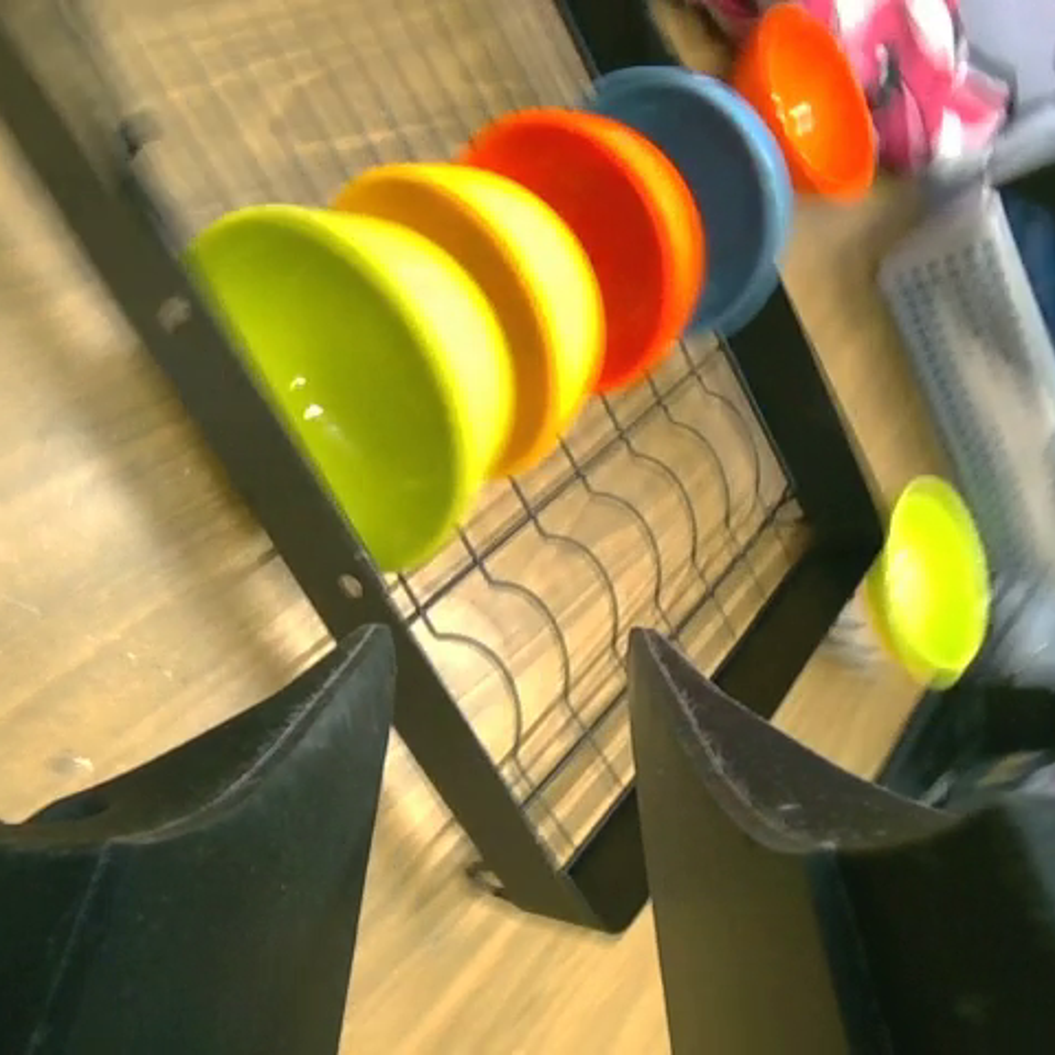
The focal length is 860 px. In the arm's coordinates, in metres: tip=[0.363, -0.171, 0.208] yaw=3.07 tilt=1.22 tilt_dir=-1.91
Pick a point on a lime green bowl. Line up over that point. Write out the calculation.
Lime green bowl: pixel (365, 330)
Spot straight below the gripper: (211, 708)
Gap right in the picture ≈ 0.006 m
Gap up in the picture ≈ 0.101 m
Picture right, in the arm's axes = (cos(yaw), sin(yaw)) = (cos(3.07), sin(3.07)) = (-0.997, 0.072)
Picture up, in the arm's axes = (-sin(yaw), cos(yaw)) = (-0.072, -0.997)
Move = gap right * picture right + gap up * picture up = 0.006 * (-0.997, 0.072) + 0.101 * (-0.072, -0.997) = (-0.013, -0.100) m
New position = tip + move = (0.363, -0.171) + (-0.013, -0.100) = (0.350, -0.271) m
Length of the move = sqrt((-0.013)^2 + (-0.100)^2) = 0.101 m
Lined up already (within 0.02 m)? 0.101 >= 0.02, so no
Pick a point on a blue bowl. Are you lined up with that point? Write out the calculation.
Blue bowl: pixel (693, 115)
Spot straight below the gripper: (211, 708)
Gap right in the picture ≈ 0.138 m
Gap up in the picture ≈ 0.235 m
Picture right, in the arm's axes = (cos(yaw), sin(yaw)) = (cos(3.07), sin(3.07)) = (-0.997, 0.072)
Picture up, in the arm's axes = (-sin(yaw), cos(yaw)) = (-0.072, -0.997)
Move = gap right * picture right + gap up * picture up = 0.138 * (-0.997, 0.072) + 0.235 * (-0.072, -0.997) = (-0.155, -0.224) m
New position = tip + move = (0.363, -0.171) + (-0.155, -0.224) = (0.208, -0.395) m
Length of the move = sqrt((-0.155)^2 + (-0.224)^2) = 0.272 m
Lined up (within 0.02 m)? 0.272 >= 0.02, so no
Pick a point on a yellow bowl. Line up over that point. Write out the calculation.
Yellow bowl: pixel (522, 253)
Spot straight below the gripper: (211, 708)
Gap right in the picture ≈ 0.047 m
Gap up in the picture ≈ 0.131 m
Picture right, in the arm's axes = (cos(yaw), sin(yaw)) = (cos(3.07), sin(3.07)) = (-0.997, 0.072)
Picture up, in the arm's axes = (-sin(yaw), cos(yaw)) = (-0.072, -0.997)
Move = gap right * picture right + gap up * picture up = 0.047 * (-0.997, 0.072) + 0.131 * (-0.072, -0.997) = (-0.056, -0.127) m
New position = tip + move = (0.363, -0.171) + (-0.056, -0.127) = (0.307, -0.298) m
Length of the move = sqrt((-0.056)^2 + (-0.127)^2) = 0.139 m
Lined up already (within 0.02 m)? 0.139 >= 0.02, so no
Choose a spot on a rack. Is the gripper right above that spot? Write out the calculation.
Rack: pixel (159, 115)
Spot straight below the gripper: (211, 708)
Gap right in the picture ≈ -0.043 m
Gap up in the picture ≈ 0.214 m
Picture right, in the arm's axes = (cos(yaw), sin(yaw)) = (cos(3.07), sin(3.07)) = (-0.997, 0.072)
Picture up, in the arm's axes = (-sin(yaw), cos(yaw)) = (-0.072, -0.997)
Move = gap right * picture right + gap up * picture up = -0.043 * (-0.997, 0.072) + 0.214 * (-0.072, -0.997) = (0.027, -0.216) m
New position = tip + move = (0.363, -0.171) + (0.027, -0.216) = (0.390, -0.387) m
Length of the move = sqrt(0.027^2 + (-0.216)^2) = 0.218 m
Lined up (within 0.02 m)? 0.218 >= 0.02, so no
